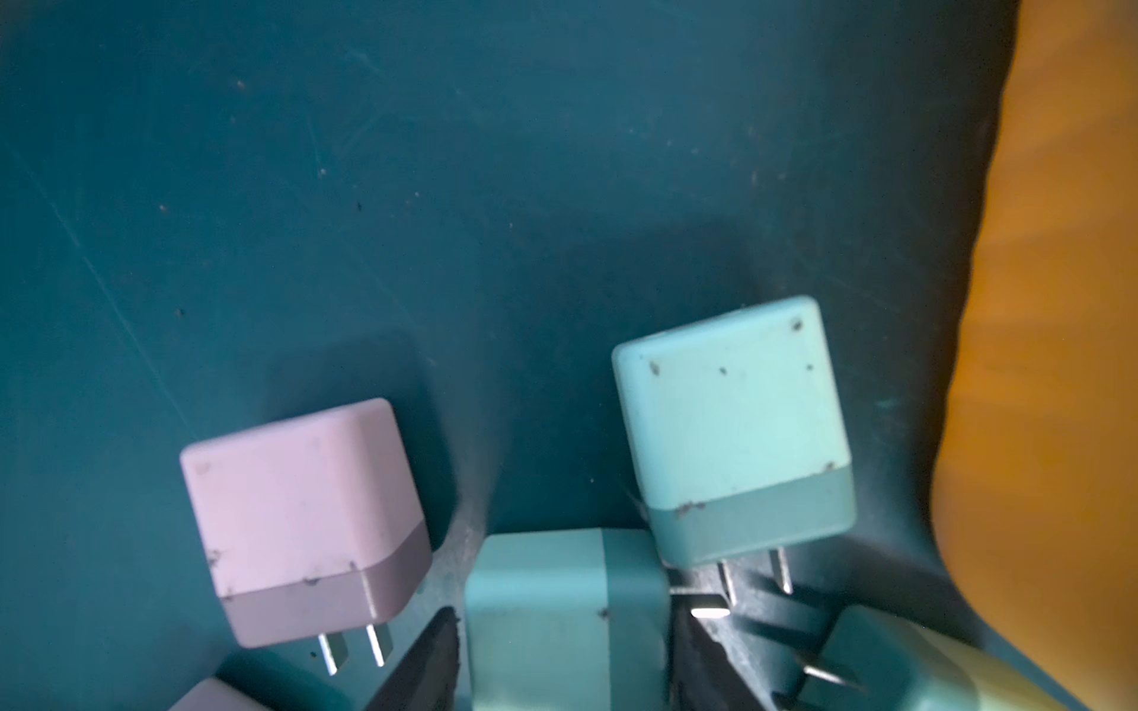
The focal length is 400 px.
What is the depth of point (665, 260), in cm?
9.7
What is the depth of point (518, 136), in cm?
9.4
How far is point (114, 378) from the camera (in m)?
0.11
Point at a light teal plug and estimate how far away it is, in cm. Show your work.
Location: (566, 593)
Endpoints: (466, 620), (669, 620)
Span in the image = 669 - 466 = 203 px
Physical span ≈ 4.2 cm
Distance from the camera = focal length × physical span / span in the image = 400 × 4.2 / 203 = 8.3 cm
